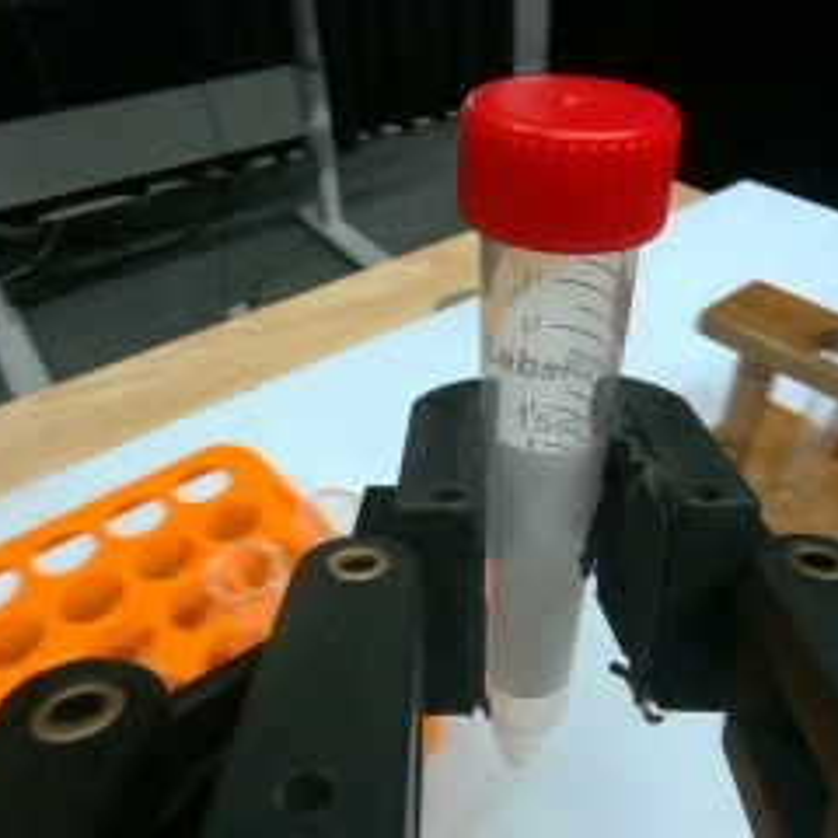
The real-world width of the red cap near [567, 165] is close to 0.020 m.
